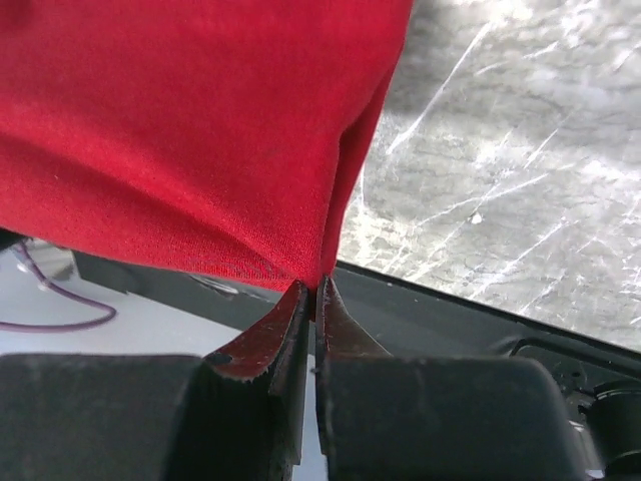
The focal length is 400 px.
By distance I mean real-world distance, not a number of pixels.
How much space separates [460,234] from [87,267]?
0.40 meters

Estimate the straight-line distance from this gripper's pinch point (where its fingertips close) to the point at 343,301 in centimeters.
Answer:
22.0

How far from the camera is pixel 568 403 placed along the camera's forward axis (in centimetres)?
33.9

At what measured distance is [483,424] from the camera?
3.0 centimetres

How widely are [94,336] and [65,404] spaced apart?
1.851 feet

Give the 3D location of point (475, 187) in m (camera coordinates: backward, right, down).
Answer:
(-0.282, 0.105, -0.036)

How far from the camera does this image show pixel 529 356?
0.33 metres

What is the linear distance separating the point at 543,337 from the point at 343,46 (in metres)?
0.28

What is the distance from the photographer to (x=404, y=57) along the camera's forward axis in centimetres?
25.3

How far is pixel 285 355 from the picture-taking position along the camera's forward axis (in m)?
0.08

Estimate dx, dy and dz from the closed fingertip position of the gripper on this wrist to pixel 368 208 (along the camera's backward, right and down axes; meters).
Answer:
(-0.165, 0.037, -0.042)

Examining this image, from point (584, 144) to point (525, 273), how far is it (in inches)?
4.05

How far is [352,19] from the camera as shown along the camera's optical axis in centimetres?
21.0

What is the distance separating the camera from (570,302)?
305mm

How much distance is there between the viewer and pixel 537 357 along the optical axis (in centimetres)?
32.7

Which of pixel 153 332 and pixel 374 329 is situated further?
pixel 153 332

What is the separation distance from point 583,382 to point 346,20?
0.34 metres

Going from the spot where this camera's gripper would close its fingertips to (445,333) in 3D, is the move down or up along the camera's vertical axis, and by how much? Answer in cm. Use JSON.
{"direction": "down", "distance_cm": 6.6}

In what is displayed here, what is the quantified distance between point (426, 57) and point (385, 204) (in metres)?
0.11

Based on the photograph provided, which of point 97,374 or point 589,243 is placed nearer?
point 97,374

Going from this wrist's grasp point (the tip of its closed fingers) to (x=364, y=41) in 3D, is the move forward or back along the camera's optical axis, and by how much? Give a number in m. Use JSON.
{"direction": "forward", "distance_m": 0.057}

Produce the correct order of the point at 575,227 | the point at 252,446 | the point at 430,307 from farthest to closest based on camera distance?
the point at 430,307, the point at 575,227, the point at 252,446

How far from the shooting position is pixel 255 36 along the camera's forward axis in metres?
0.22

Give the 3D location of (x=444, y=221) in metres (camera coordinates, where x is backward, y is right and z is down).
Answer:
(-0.302, 0.089, -0.013)

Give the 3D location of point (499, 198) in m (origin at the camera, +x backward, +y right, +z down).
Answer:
(-0.281, 0.122, -0.028)

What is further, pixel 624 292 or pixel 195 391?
pixel 624 292

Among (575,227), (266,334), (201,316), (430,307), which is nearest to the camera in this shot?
(266,334)
